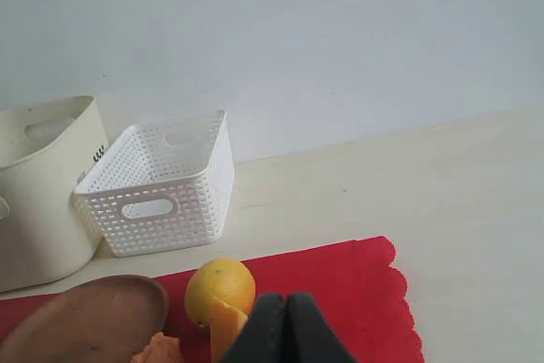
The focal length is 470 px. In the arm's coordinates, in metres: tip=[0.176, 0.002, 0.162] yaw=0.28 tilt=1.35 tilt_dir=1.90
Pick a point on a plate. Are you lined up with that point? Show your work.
Plate: pixel (76, 338)
Going straight down, the gripper lands: below the picture
Gap right in the picture: about -0.221 m
Gap up in the picture: about 0.197 m
Picture right, in the arm's axes = (cos(yaw), sin(yaw)) = (cos(0.28), sin(0.28)) = (0.961, 0.276)
Picture up, in the arm's axes = (-sin(yaw), cos(yaw)) = (-0.276, 0.961)
Move = gap right * picture right + gap up * picture up = -0.221 * (0.961, 0.276) + 0.197 * (-0.276, 0.961) = (-0.267, 0.128) m
New position = tip + move = (0.176, 0.002) + (-0.267, 0.128) = (-0.091, 0.130) m
Length of the move = sqrt((-0.267)^2 + 0.128^2) = 0.296 m
Lined up (within 0.02 m)? 0.296 >= 0.02, so no
